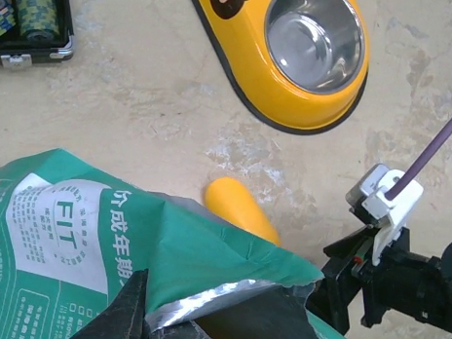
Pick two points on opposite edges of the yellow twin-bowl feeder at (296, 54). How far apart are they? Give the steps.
Real span ~ 18.7 cm
Edge pixels: (218, 54), (367, 54)
Span in the image = 367 - 218 = 149 px
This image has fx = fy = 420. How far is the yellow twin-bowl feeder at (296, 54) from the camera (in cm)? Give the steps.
Distance = focal length * real span / span in the image = 420 * 18.7 / 149 = 52.7 cm
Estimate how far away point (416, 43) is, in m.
0.599
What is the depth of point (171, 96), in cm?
49.3
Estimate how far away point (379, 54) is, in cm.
58.0
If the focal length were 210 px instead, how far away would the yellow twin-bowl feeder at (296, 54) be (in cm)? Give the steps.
Distance = focal length * real span / span in the image = 210 * 18.7 / 149 = 26.4 cm
